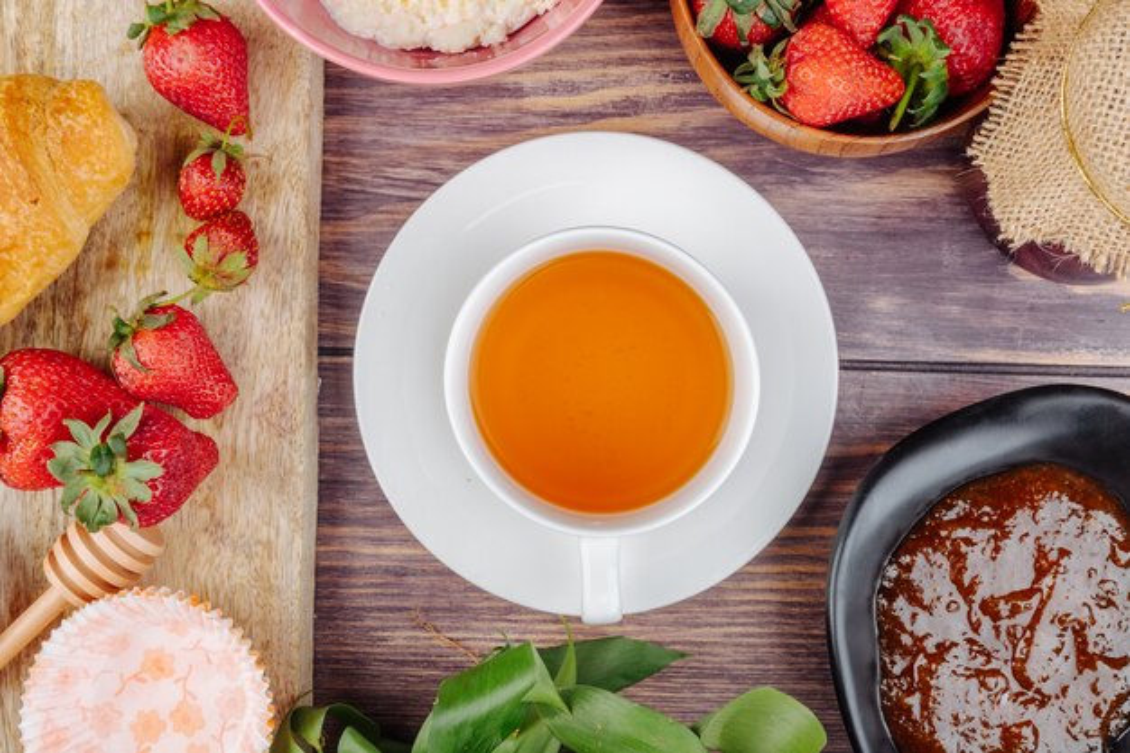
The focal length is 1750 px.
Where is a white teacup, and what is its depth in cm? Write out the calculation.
Location: (600, 524)
Opposite edges: (589, 228), (614, 622)
Apparent size = sqrt((614 - 589)^2 + (622 - 228)^2) = 395 px
Real size: about 11.9 cm
Distance from the camera = focal length * real size / apparent size = 1750 * 11.9 / 395 = 52.7 cm
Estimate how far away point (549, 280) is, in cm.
55.3
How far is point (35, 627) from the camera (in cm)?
54.7
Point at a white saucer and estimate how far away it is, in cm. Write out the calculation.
Location: (538, 212)
Opposite edges: (358, 403), (831, 320)
Apparent size = sqrt((831 - 358)^2 + (403 - 320)^2) = 480 px
Real size: about 15.1 cm
Distance from the camera = focal length * real size / apparent size = 1750 * 15.1 / 480 = 55.1 cm
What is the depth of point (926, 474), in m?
0.535
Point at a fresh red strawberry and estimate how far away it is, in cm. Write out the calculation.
Location: (130, 468)
Opposite edges: (58, 481), (219, 452)
Apparent size = sqrt((219 - 58)^2 + (481 - 452)^2) = 164 px
Real size: about 4.9 cm
Distance from the camera = focal length * real size / apparent size = 1750 * 4.9 / 164 = 52.3 cm
